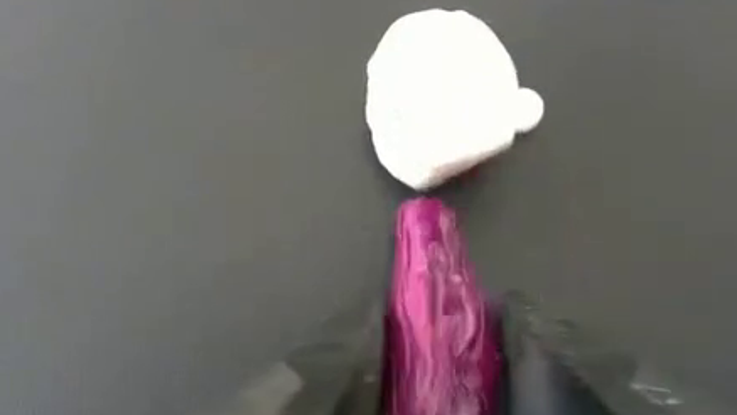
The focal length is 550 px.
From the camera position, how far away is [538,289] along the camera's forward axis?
111 millimetres

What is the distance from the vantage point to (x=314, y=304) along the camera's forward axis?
0.11 m

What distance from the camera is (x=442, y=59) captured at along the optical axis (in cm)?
10.1

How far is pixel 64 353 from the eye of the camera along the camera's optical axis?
0.337 feet

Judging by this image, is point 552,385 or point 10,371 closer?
point 552,385

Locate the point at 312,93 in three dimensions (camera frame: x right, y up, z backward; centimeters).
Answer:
(-1.2, 2.6, -12.5)

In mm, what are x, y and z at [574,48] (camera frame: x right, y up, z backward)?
(51, 40, -134)

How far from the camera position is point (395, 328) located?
0.09 m

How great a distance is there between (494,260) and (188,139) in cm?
7.0

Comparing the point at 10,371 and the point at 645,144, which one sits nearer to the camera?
the point at 10,371

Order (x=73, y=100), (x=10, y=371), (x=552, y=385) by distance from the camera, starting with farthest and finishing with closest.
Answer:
(x=73, y=100), (x=10, y=371), (x=552, y=385)

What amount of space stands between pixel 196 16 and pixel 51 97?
0.04 meters

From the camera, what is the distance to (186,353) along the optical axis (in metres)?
0.10

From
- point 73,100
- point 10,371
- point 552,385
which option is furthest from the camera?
point 73,100

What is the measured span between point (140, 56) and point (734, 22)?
14.9 centimetres

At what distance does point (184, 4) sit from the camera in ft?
0.43

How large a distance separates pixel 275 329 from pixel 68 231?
46 mm

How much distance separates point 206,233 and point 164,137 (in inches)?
0.95

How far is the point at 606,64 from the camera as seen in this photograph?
0.13m

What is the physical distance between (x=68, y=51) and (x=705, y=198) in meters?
0.15

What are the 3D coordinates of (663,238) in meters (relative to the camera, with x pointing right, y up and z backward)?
(0.065, -0.007, -0.117)

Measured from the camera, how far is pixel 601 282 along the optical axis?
0.369 ft
